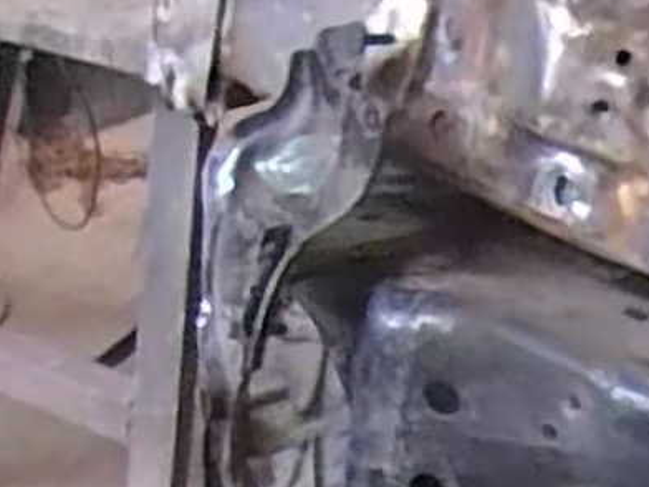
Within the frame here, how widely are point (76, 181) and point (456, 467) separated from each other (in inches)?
74.22

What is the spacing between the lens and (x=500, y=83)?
478mm

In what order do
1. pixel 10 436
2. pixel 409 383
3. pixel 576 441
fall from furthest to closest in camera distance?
pixel 10 436 → pixel 409 383 → pixel 576 441

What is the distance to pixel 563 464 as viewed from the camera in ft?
1.456

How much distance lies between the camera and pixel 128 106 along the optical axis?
2493mm

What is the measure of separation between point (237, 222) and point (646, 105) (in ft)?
0.549

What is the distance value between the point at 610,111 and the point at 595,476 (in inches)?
4.82

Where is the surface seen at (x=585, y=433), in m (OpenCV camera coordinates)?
(0.087, 0.064, 0.437)

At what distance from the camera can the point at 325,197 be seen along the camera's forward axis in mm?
480

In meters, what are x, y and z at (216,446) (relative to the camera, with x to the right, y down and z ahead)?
(-0.046, 0.087, 0.543)

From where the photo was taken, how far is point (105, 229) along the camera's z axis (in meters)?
2.221

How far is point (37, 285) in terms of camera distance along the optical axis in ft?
6.205

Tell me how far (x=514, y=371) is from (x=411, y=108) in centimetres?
12.3

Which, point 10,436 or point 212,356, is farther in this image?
point 10,436

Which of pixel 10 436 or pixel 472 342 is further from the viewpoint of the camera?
pixel 10 436

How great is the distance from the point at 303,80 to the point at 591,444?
0.625ft

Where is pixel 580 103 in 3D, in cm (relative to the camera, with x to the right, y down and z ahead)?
(8.6, -4.7, 44.1)

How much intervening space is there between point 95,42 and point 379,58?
1.891 ft

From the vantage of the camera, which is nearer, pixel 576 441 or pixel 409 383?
pixel 576 441

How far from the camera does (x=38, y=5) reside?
106.7 centimetres

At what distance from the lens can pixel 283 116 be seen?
21.04 inches

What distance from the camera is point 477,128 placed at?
19.29 inches

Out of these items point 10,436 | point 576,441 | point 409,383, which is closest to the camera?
point 576,441
